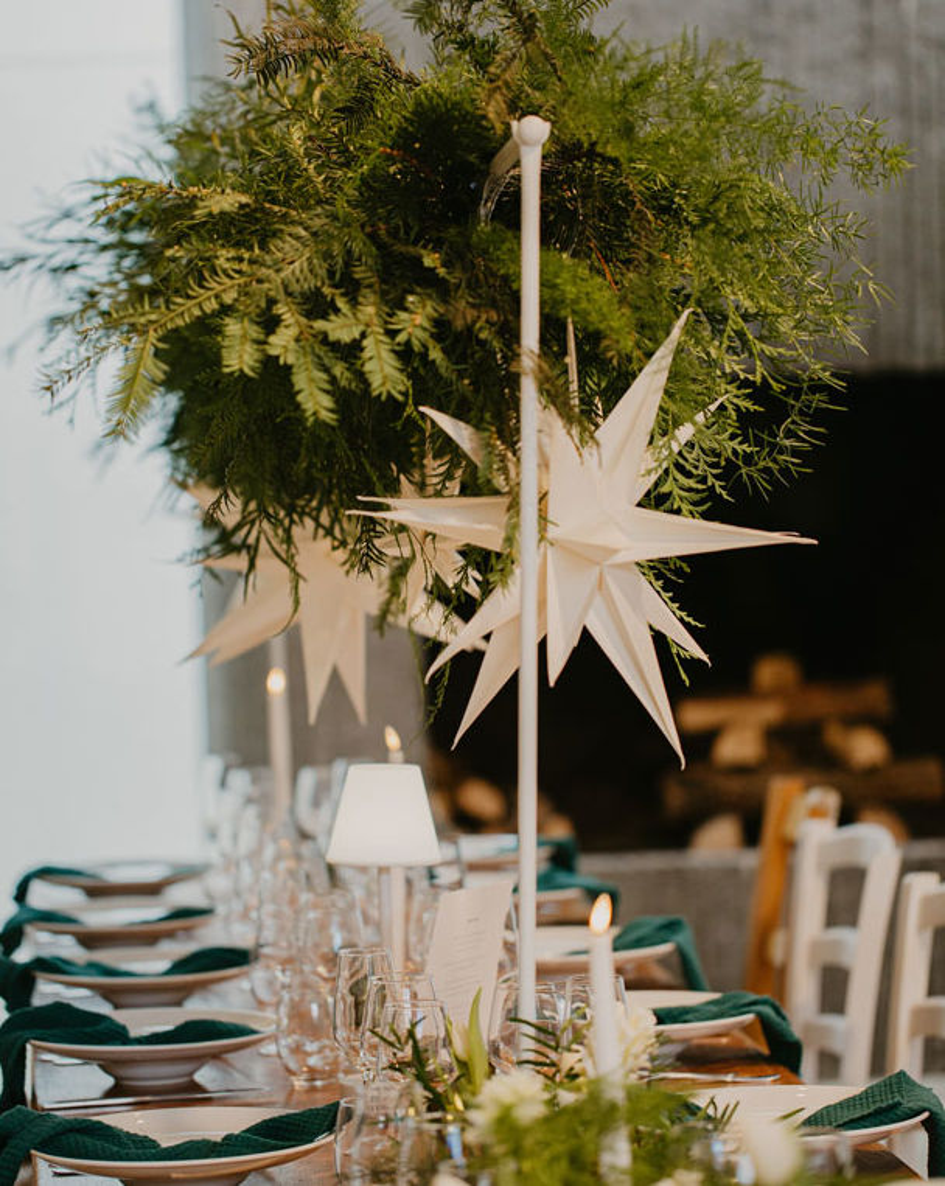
What's the overall length of the white dinner plate at x=162, y=1056? My estimate is 1.0 feet.
Tell me if the large paper star at x=585, y=551 is wider than 1.3 feet. Yes
depth from camera for the large paper star at x=585, y=551 8.5 feet.
Next: overall length of the white metal stand at x=530, y=339. That's around 3.0 feet.
Is it the white dinner plate at x=162, y=1056 or the white metal stand at x=530, y=339 that's farther from the camera? The white dinner plate.
